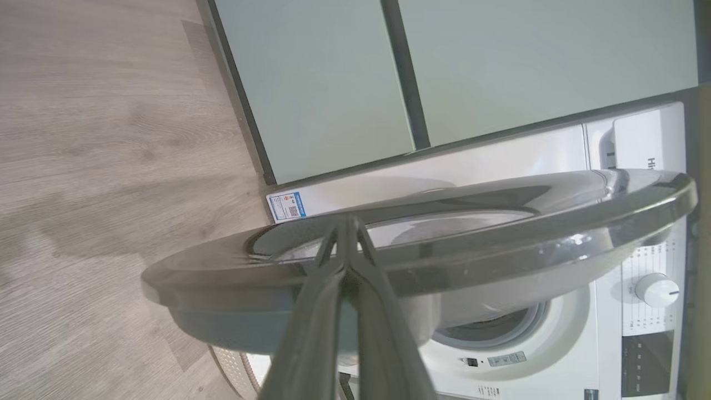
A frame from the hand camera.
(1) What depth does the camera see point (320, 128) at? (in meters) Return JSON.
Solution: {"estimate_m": 0.606}
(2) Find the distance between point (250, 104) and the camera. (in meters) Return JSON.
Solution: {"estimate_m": 0.680}
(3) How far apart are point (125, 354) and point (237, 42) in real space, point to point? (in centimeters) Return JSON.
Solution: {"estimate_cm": 68.8}
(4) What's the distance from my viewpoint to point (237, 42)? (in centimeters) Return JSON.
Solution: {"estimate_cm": 64.6}
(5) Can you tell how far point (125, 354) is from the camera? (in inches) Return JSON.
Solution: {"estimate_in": 18.5}
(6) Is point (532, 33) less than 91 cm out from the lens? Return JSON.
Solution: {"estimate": true}
